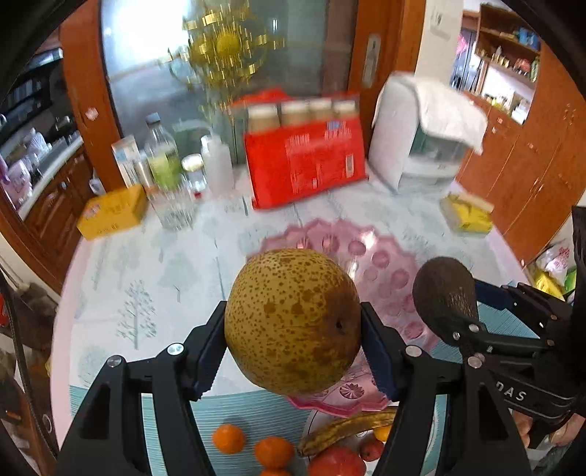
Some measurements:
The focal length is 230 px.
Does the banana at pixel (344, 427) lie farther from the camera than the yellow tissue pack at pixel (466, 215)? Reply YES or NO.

NO

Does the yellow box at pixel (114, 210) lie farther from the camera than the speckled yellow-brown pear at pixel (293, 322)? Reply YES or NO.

YES

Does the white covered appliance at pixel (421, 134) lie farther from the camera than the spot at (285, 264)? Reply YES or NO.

YES

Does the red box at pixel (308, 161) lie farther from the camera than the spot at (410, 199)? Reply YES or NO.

NO

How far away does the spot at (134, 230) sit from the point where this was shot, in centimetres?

Roughly 41 cm

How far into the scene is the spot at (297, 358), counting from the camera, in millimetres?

Roughly 77 mm

